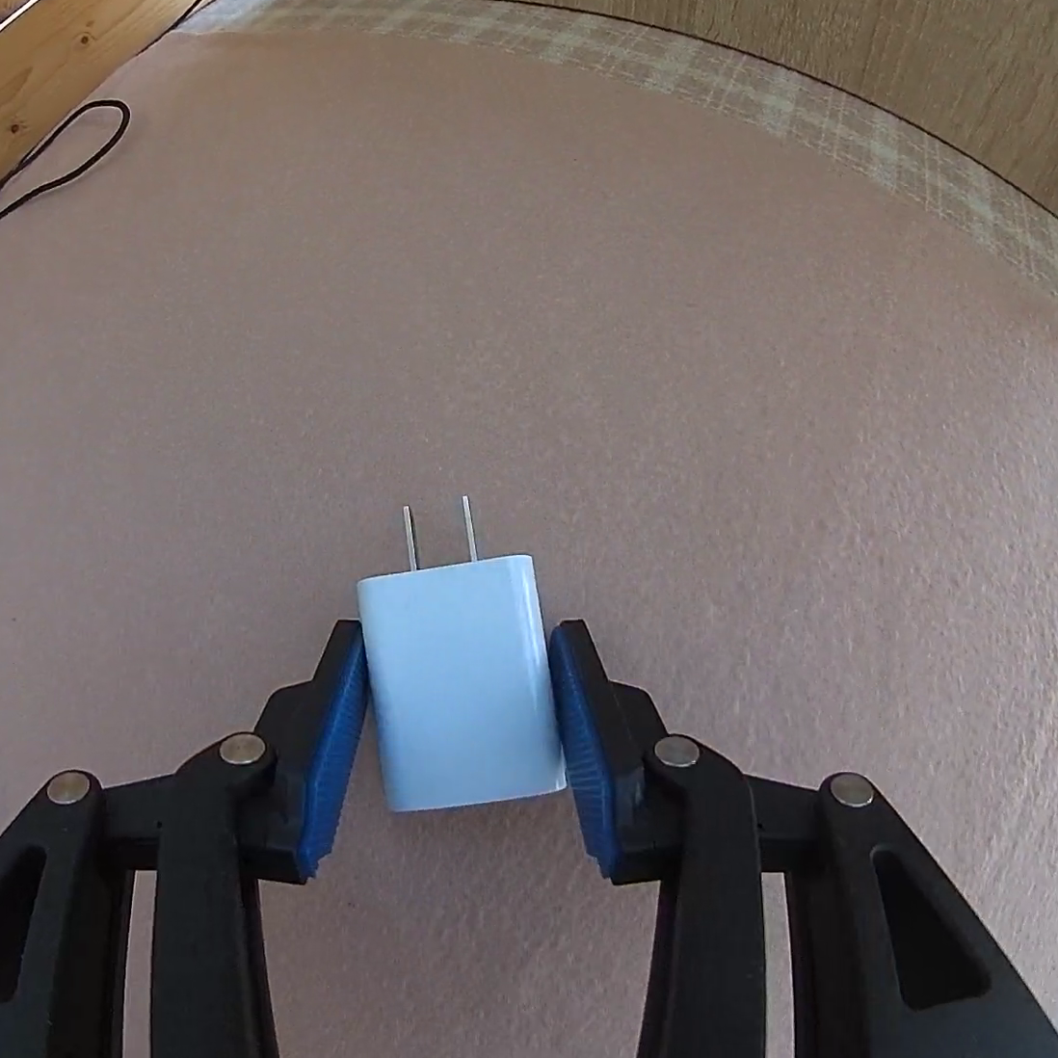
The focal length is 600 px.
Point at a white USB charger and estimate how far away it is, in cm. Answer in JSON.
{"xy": [457, 635], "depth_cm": 10.5}
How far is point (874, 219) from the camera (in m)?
0.143
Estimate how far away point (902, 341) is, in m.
0.129
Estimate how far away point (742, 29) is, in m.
0.170
